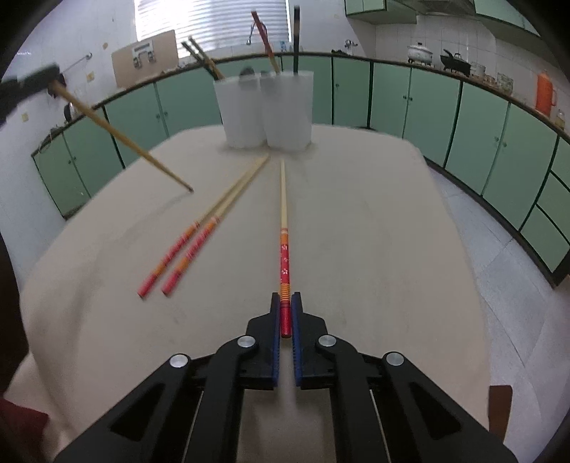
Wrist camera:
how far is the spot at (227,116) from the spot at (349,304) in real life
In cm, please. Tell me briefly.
The distance from the spot at (349,304) to the spot at (227,116) is 32.2 centimeters.

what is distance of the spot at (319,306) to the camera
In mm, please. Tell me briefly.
Seen from the camera, the spot at (319,306) lies at a depth of 136 millimeters.

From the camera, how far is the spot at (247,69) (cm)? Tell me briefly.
Along the camera's viewing axis, the spot at (247,69) is 24.0 centimeters out.

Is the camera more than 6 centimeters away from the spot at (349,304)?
yes

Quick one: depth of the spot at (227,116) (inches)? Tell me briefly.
Seen from the camera, the spot at (227,116) lies at a depth of 11.8 inches.

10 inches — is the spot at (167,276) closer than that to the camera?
yes

